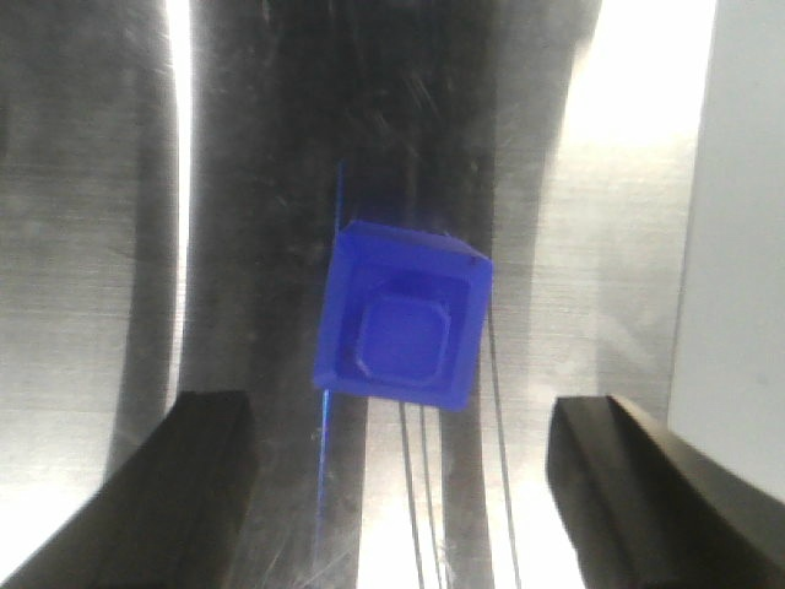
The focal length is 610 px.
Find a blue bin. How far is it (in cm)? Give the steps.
Position in the image: (407, 295)
Edges: (323, 302), (481, 329)
Apparent size = √((481 - 323)² + (329 - 302)²) = 160 px
Physical size ≈ 4.6 cm
Distance = focal length · physical size / apparent size = 610 · 4.6 / 160 = 17.5 cm
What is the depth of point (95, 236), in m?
0.23
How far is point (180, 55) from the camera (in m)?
0.23
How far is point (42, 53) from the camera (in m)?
0.22
